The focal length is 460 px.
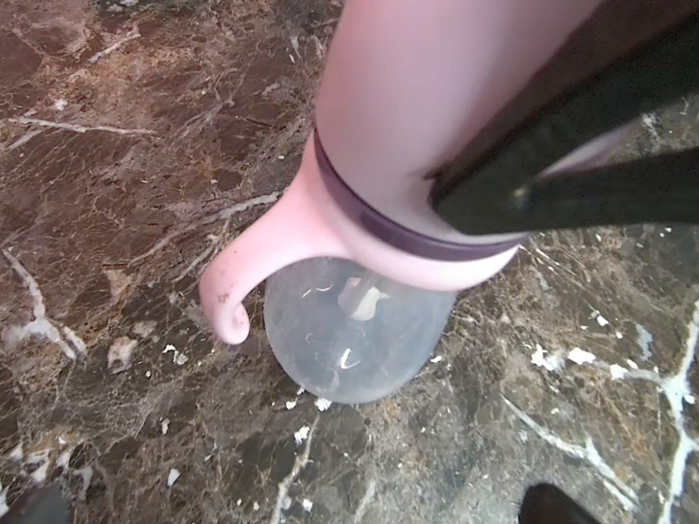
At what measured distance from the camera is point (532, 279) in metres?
0.292

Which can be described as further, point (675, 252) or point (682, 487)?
point (675, 252)

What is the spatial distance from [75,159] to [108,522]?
18.2cm

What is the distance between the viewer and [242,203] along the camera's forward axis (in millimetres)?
267

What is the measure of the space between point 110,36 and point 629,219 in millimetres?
337

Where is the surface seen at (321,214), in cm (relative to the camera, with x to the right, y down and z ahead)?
(-0.8, -1.2, 12.1)

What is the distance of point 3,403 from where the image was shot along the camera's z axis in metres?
0.190

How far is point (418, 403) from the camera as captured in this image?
0.788 feet

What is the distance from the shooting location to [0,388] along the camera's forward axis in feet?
0.630

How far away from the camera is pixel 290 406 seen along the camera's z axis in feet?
0.732

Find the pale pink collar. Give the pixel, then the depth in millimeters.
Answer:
(423, 264), 114 millimeters

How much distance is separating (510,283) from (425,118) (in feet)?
0.706

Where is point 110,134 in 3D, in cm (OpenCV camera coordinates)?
(-14.7, -7.4, 26.6)

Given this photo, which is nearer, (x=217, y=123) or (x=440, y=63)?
(x=440, y=63)

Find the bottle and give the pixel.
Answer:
(351, 344)

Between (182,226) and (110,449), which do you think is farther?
(182,226)

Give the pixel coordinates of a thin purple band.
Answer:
(351, 208)

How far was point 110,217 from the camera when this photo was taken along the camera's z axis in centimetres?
24.2

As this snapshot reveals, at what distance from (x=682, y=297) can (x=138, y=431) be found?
31.8 cm

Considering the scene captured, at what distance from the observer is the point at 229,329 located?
151mm
